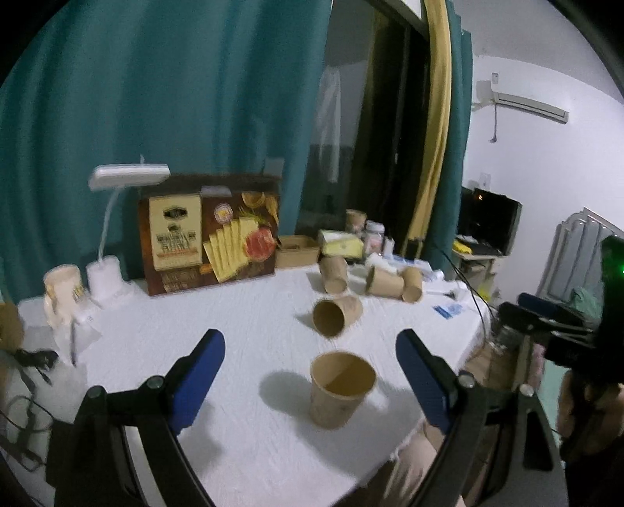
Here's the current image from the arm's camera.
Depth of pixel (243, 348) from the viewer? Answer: approximately 0.368 meters
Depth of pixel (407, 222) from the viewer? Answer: approximately 1.203 meters
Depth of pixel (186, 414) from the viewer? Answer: approximately 0.067 meters
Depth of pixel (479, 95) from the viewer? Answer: approximately 1.415 meters
